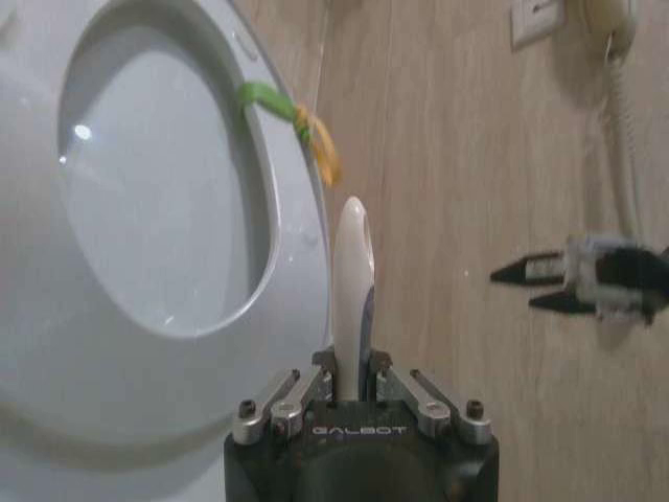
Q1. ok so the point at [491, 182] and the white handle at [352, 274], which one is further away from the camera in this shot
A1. The point at [491, 182]

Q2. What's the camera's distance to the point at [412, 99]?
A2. 813 mm

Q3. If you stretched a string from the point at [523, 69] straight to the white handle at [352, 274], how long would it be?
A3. 664 mm

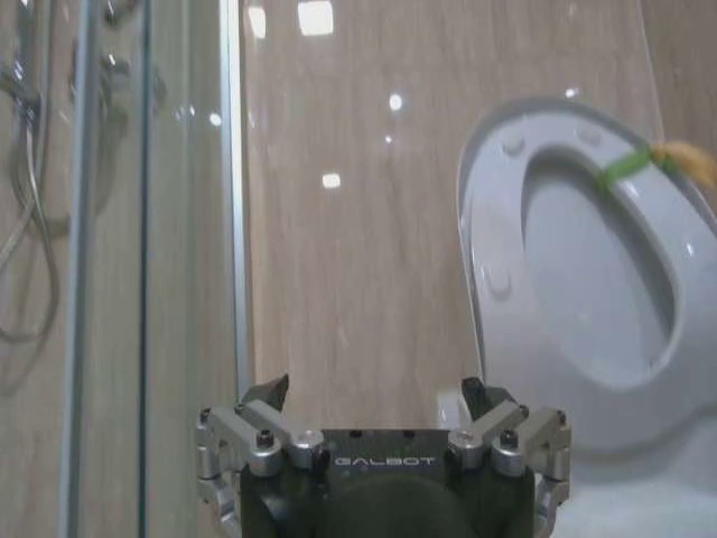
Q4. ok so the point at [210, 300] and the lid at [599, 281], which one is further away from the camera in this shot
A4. The point at [210, 300]

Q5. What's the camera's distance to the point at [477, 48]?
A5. 954 mm

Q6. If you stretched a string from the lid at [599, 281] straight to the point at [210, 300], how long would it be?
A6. 679 mm

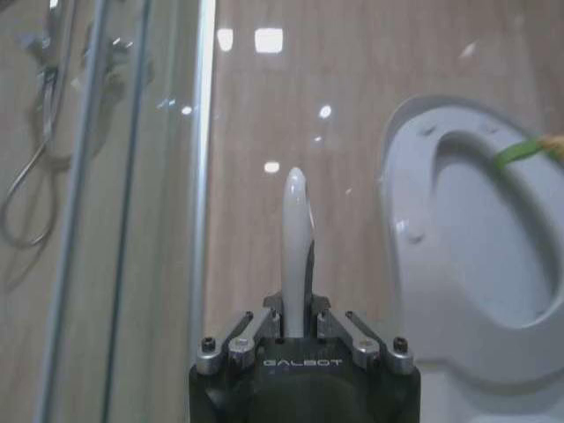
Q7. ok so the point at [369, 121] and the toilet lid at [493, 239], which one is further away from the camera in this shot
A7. The point at [369, 121]

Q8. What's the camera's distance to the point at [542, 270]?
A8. 511 mm

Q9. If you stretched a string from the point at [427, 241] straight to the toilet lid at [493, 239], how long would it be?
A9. 200 mm

